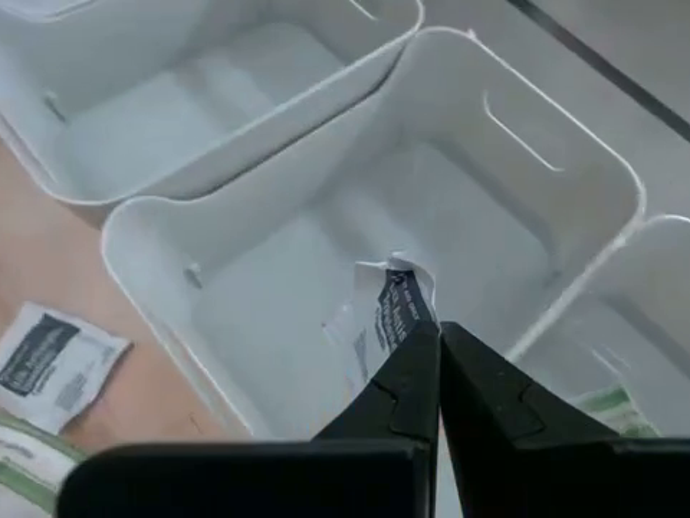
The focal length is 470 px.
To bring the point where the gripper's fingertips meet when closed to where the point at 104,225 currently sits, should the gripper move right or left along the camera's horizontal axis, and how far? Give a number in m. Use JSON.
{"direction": "left", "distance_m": 0.107}

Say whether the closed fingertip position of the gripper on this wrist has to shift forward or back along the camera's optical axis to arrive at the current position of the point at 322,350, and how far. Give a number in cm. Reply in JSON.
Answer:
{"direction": "forward", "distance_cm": 13.0}

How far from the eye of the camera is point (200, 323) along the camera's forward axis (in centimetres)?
24.3

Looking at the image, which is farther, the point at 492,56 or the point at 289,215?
the point at 289,215

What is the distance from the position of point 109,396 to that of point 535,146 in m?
0.237

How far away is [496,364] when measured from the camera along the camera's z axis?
0.078 m

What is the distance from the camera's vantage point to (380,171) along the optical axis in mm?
284

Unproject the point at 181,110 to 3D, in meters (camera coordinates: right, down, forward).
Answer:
(-0.101, -0.093, 0.301)

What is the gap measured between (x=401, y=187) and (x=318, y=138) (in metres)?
0.070

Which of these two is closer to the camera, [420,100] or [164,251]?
[164,251]

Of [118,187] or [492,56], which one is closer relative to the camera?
[492,56]

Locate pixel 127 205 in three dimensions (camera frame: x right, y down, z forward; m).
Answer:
(-0.080, -0.020, 0.181)

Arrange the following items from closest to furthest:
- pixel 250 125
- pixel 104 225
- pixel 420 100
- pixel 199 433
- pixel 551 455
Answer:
pixel 551 455, pixel 104 225, pixel 250 125, pixel 199 433, pixel 420 100

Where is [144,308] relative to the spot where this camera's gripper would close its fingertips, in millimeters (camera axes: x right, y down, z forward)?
(-90, -2, 60)

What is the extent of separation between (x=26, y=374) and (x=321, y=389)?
136 millimetres

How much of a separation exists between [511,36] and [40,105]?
1.241 feet

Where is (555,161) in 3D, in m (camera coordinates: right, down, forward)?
(0.102, -0.047, 0.217)

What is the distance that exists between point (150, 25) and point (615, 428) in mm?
341

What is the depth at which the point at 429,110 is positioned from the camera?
265mm

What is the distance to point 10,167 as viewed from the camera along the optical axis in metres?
0.286

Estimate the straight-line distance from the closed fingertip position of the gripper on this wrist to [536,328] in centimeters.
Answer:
7.0

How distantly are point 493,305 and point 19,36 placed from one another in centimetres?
27.9

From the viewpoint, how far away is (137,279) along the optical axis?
177mm

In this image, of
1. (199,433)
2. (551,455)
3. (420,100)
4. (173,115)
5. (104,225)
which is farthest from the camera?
(173,115)

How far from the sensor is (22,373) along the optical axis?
23.2 centimetres

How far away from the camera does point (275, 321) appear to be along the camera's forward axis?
0.802ft

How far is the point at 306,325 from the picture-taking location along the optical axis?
0.799ft
